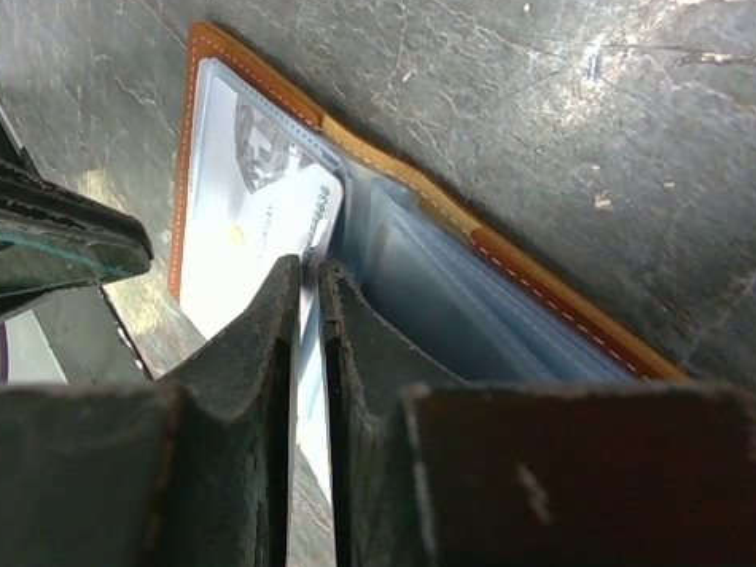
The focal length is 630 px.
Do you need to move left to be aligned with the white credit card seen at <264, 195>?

Yep

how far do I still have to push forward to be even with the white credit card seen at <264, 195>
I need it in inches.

It's 0.9 inches.

